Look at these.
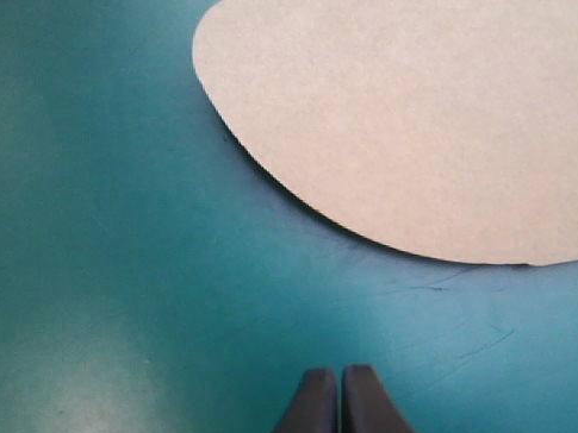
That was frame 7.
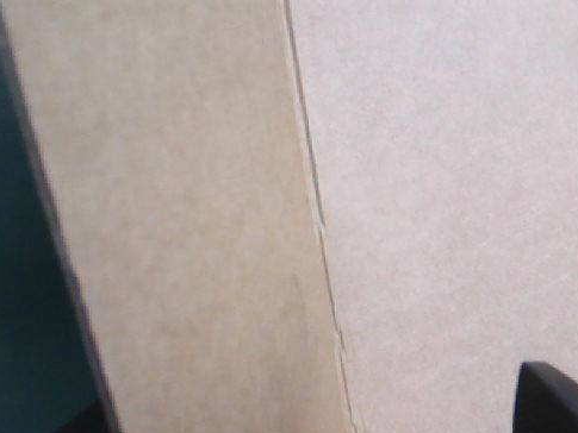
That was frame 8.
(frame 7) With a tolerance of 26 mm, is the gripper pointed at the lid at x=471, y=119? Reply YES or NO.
NO

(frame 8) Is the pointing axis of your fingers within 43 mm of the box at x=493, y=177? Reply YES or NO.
NO

